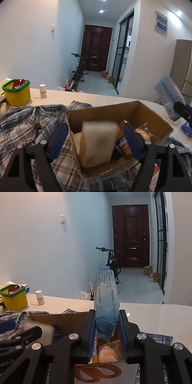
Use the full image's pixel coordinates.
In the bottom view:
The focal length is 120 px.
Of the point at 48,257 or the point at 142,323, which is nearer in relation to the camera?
the point at 142,323

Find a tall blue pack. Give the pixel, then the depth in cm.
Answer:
(106, 296), 12.4 cm

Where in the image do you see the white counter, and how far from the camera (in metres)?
[166, 318], 0.354 metres

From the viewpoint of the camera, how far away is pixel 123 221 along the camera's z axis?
3521 millimetres

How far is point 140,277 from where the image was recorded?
10.217 feet

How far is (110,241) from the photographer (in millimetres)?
3570

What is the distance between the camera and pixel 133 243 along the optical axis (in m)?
3.69

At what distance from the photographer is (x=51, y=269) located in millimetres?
1166

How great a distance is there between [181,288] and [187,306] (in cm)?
113.6

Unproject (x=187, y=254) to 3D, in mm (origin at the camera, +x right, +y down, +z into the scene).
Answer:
(1062, -382, 1117)

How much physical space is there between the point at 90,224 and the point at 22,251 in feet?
5.03

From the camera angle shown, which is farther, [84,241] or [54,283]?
[84,241]

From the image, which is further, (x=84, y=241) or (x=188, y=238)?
(x=84, y=241)

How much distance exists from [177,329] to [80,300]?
0.40 m

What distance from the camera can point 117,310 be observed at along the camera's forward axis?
0.375ft

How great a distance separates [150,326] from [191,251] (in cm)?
132.3

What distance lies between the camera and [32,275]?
0.94m

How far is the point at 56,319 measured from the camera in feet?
0.84

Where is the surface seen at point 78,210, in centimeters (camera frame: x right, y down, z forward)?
(-27.5, -111.0, 152.0)
